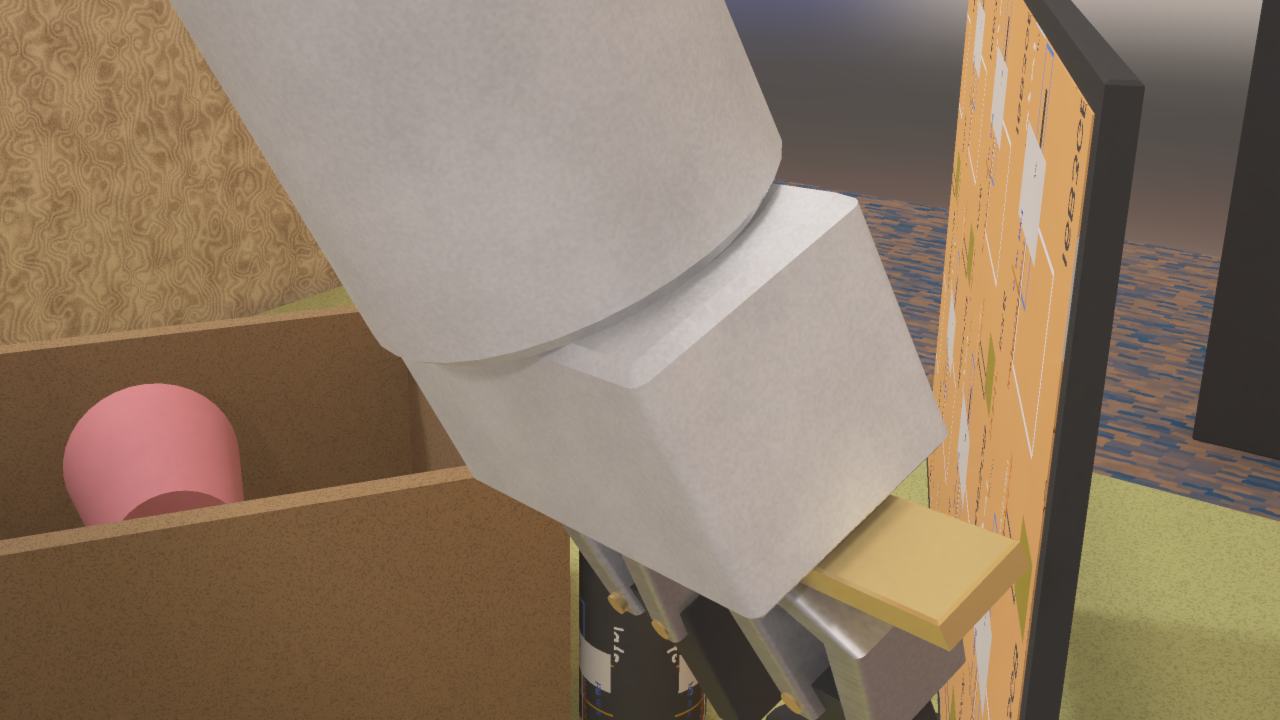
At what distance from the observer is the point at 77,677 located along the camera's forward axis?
63.4 centimetres

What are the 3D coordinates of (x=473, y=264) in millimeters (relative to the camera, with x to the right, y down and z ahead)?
(-22, -13, 198)

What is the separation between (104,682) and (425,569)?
5.73 inches

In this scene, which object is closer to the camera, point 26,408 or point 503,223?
point 503,223

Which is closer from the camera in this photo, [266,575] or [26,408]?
[266,575]

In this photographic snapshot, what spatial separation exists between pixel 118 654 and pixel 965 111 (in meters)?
0.479

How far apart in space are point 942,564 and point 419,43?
0.102m

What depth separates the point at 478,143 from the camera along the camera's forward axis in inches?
7.41

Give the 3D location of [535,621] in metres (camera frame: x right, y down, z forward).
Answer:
(-0.051, 0.126, 0.718)

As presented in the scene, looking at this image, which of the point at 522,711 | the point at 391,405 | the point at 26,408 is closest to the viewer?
the point at 522,711

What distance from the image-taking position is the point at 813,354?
0.211 metres

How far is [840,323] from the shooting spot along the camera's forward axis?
8.38 inches

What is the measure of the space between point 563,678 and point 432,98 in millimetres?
583

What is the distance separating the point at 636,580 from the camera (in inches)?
10.98

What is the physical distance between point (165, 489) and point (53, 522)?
0.696 ft

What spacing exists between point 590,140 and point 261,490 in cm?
75.4

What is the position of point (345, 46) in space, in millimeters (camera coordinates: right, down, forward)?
(-36, -38, 182)

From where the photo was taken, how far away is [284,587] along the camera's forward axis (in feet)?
2.160

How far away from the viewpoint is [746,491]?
0.208 m

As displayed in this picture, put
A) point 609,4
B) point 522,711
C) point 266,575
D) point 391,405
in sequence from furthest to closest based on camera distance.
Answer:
point 391,405 > point 522,711 > point 266,575 > point 609,4

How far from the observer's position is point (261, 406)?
0.886m

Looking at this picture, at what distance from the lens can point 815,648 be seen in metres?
0.253
